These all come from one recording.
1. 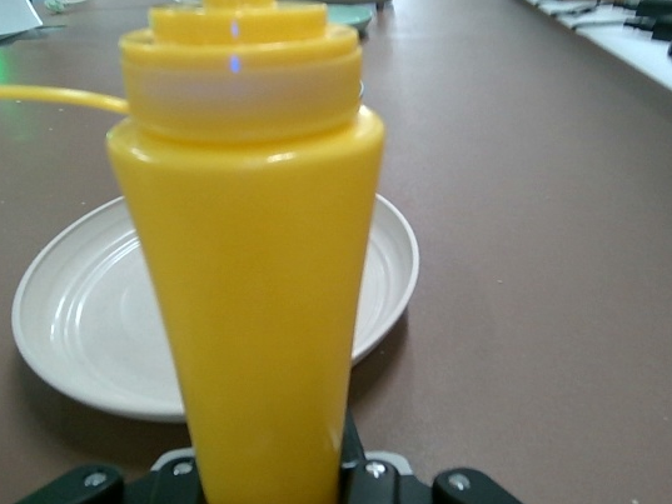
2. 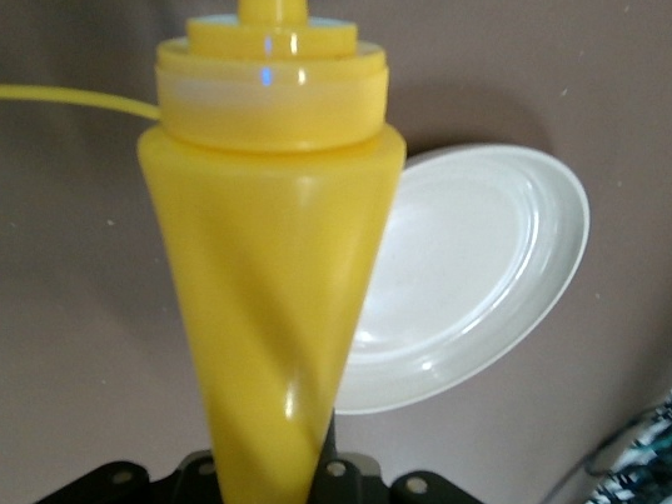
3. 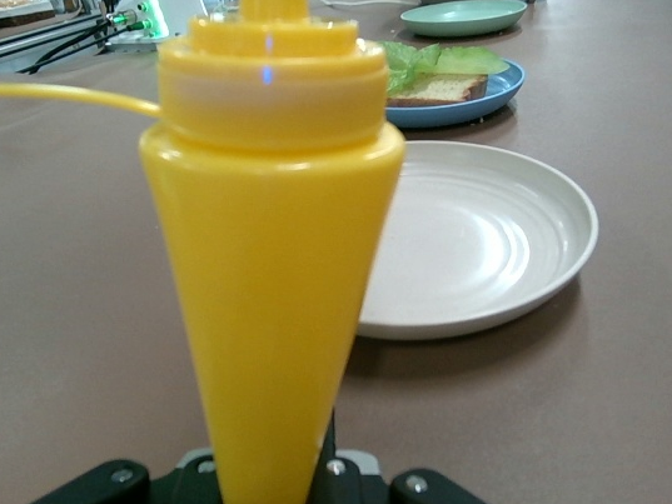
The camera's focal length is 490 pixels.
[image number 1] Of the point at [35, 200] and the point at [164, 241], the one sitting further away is the point at [35, 200].
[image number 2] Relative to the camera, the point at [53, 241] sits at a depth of 7.8 in.
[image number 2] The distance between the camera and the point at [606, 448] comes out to 28.6 in.
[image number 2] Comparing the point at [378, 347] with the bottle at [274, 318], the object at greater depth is the point at [378, 347].
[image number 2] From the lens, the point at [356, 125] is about 3.4 in away.
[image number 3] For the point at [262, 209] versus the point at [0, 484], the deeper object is the point at [0, 484].
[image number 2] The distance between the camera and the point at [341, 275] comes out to 3.4 in.
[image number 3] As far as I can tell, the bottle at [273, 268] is 2.8 in from the camera.
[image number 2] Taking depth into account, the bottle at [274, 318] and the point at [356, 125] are 1.4 in apart.
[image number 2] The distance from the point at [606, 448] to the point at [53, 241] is 31.5 in.
